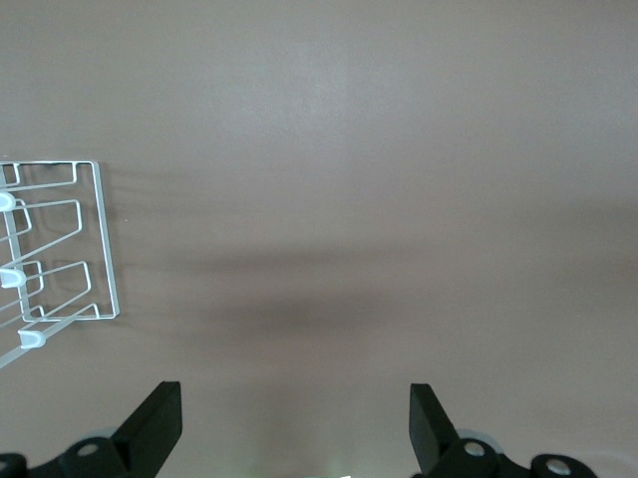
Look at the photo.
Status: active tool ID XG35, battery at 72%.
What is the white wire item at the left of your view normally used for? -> Holding or drying dishes.
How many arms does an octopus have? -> An octopus has eight arms.
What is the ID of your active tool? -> My active tool ID is XG35.
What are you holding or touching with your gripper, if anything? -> Nothing.
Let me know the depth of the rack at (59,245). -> 54.3 centimeters from the camera.
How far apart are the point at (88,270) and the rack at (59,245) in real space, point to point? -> Somewhere around 5.2 centimeters.
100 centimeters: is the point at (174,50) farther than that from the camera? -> Nope.
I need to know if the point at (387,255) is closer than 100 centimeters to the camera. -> Yep.
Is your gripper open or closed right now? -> It's open.
